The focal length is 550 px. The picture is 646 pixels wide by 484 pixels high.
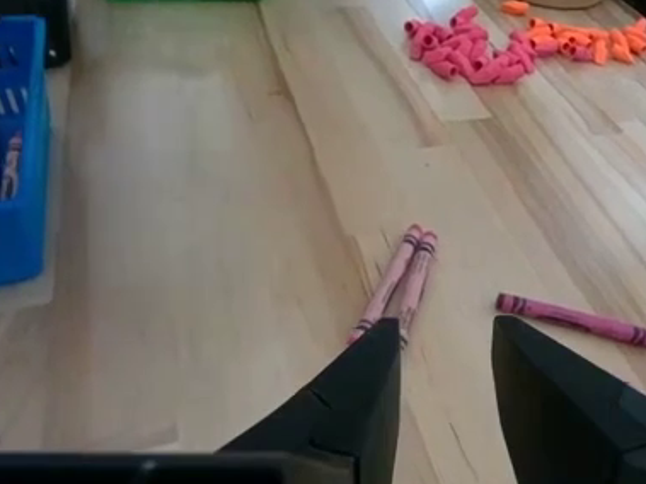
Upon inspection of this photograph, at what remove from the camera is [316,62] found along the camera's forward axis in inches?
16.46

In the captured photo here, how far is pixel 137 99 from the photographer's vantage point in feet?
1.218

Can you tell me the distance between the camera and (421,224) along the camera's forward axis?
0.307m

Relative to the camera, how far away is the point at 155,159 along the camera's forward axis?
33.3cm

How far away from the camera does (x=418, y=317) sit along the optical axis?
263mm

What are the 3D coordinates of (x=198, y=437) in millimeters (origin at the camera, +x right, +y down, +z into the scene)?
(-47, 76, 222)

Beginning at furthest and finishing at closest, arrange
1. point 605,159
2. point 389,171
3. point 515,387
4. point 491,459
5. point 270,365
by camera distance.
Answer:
point 605,159 → point 389,171 → point 270,365 → point 491,459 → point 515,387

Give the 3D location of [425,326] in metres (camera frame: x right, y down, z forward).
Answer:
(0.049, 0.040, 0.260)

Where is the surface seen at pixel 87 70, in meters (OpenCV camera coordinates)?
(-0.154, -0.114, 0.390)

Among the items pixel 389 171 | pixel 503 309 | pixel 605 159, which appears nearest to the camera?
pixel 503 309

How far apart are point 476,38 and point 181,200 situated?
282 mm

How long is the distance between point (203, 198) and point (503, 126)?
209mm

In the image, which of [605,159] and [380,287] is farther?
[605,159]

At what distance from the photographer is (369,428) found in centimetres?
6.4

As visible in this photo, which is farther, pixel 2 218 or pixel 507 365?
pixel 2 218

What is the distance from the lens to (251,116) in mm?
366

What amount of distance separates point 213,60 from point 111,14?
0.100 metres

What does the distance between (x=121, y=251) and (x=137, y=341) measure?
0.179ft

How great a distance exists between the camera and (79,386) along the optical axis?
0.236 m

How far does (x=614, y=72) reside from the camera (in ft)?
1.448

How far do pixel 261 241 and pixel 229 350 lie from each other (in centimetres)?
6.6

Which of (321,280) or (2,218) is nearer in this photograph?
(2,218)

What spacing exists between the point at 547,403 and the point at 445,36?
1.379ft
